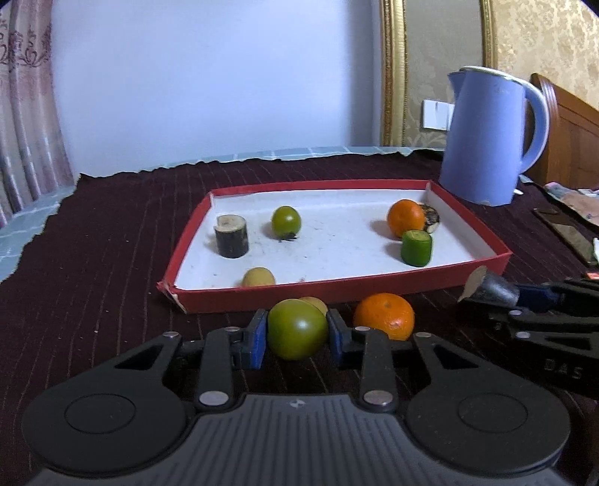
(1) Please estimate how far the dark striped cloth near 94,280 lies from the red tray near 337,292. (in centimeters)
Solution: ~26.2 cm
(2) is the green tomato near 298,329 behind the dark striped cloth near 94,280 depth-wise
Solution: Nope
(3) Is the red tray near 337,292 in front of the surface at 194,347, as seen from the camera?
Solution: Nope
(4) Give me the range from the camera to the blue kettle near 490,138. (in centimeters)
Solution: The camera is 33.7 cm from the blue kettle near 490,138.
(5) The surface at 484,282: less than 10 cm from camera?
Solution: Nope
